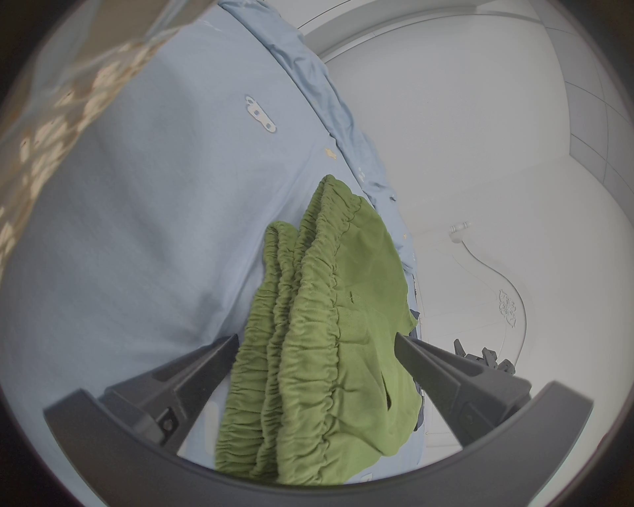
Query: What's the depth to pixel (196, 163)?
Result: 0.079 m
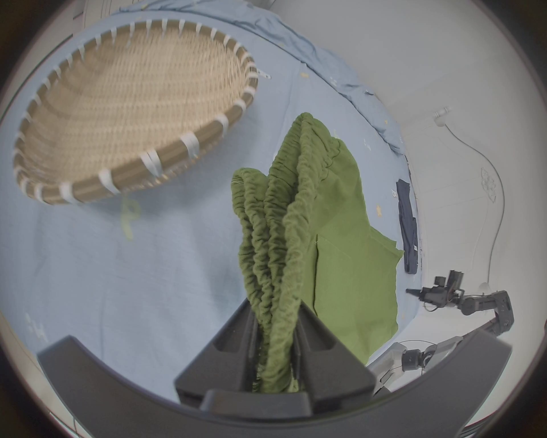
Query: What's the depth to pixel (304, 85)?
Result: 0.309 m
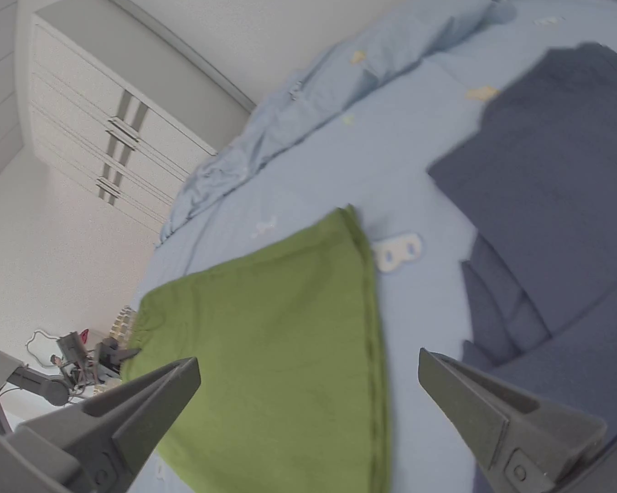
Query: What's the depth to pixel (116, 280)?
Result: 2.663 m
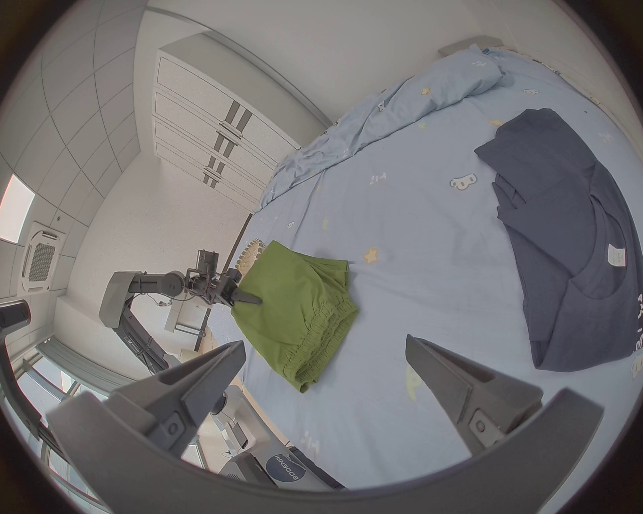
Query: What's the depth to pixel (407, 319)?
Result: 0.239 m
